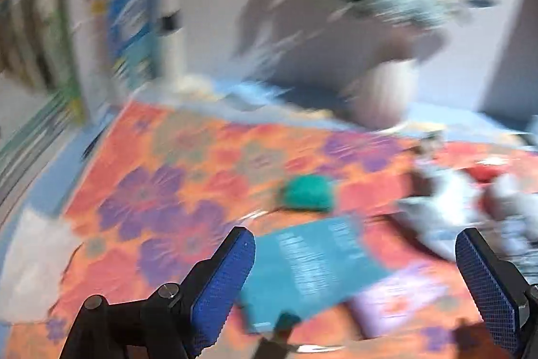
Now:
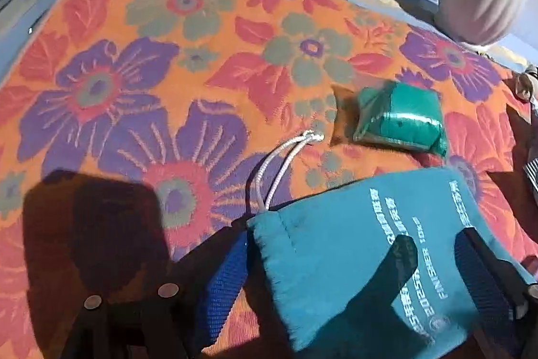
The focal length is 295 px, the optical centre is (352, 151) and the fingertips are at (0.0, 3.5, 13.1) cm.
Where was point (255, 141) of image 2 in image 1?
[232, 215]
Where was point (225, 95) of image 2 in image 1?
[215, 194]
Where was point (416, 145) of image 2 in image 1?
[314, 206]
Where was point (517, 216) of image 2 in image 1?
[403, 238]
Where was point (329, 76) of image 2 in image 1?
[270, 177]
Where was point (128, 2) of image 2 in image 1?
[151, 141]
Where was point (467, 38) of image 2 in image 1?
[379, 126]
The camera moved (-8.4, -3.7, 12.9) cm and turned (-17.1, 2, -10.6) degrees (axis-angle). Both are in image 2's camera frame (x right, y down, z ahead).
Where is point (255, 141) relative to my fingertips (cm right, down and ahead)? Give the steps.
In image 1: (232, 215)
Lens distortion: too large to triangulate
Depth ~ 14.2 cm
Right of the camera = (x - centre x) * depth / focal length = (255 - 352) * 14.2 / 295 = -4.7 cm
Down from the camera = (y - centre y) * depth / focal length = (141 - 151) * 14.2 / 295 = -0.5 cm
From the fingertips = (right, down, depth) - fingertips = (-4.7, -0.5, 14.2) - (0.0, 3.5, 13.1) = (-4.7, -4.0, 1.1) cm
Between the fingers? no
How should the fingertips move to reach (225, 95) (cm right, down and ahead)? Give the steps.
In image 1: (215, 194)
Lens distortion: too large to triangulate
Depth ~ 15.0 cm
Right of the camera ~ -7.0 cm
Down from the camera ~ -3.1 cm
From the fingertips = (right, down, depth) - fingertips = (-7.0, -3.1, 15.0) - (0.0, 3.5, 13.1) = (-7.0, -6.6, 1.9) cm
Between the fingers? no
